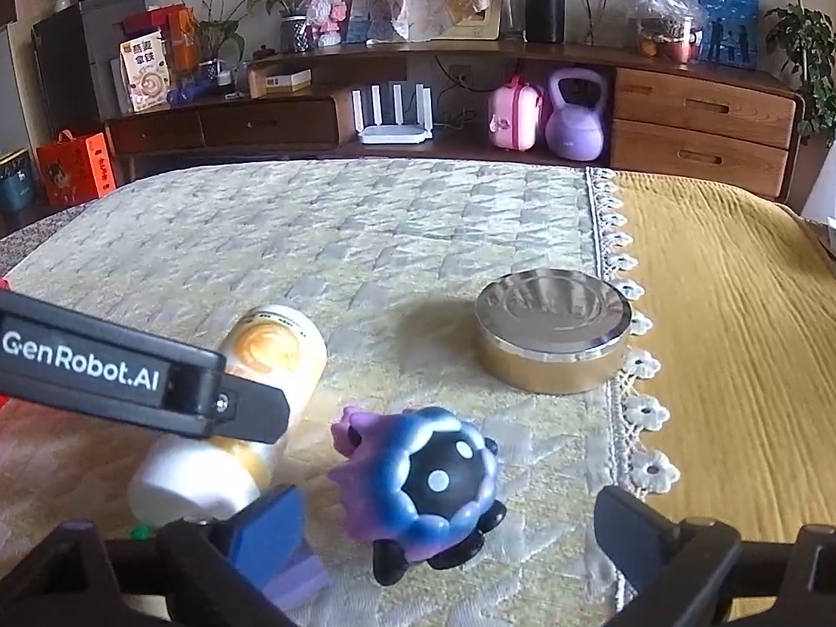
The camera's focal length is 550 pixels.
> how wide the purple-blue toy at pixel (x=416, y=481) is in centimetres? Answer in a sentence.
Width-wise, the purple-blue toy at pixel (x=416, y=481) comes in at 5.1 cm.
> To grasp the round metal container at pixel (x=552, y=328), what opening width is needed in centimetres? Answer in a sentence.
The width of the round metal container at pixel (x=552, y=328) is 6.9 cm.
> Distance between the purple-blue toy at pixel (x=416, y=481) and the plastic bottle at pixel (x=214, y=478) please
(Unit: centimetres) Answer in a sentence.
The segment joining the purple-blue toy at pixel (x=416, y=481) and the plastic bottle at pixel (x=214, y=478) has a length of 6.5 cm.
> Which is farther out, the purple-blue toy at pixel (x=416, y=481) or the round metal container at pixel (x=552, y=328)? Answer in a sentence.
Out of the purple-blue toy at pixel (x=416, y=481) and the round metal container at pixel (x=552, y=328), the one further from the camera is the round metal container.
